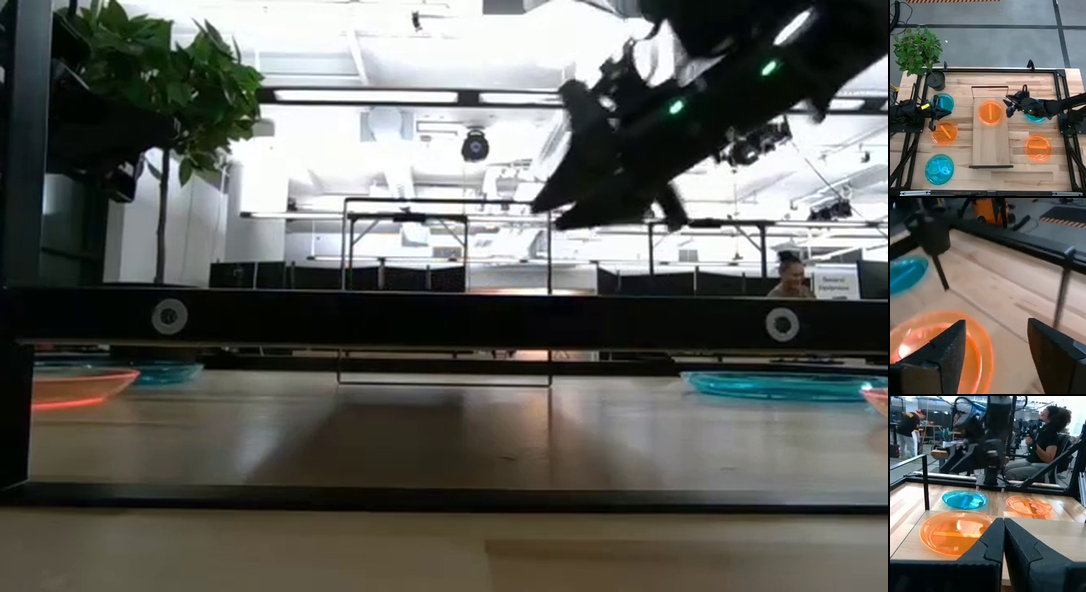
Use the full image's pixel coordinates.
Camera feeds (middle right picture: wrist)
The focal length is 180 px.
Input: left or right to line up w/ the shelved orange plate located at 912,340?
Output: left
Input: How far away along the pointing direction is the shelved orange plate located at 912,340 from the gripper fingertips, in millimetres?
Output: 111
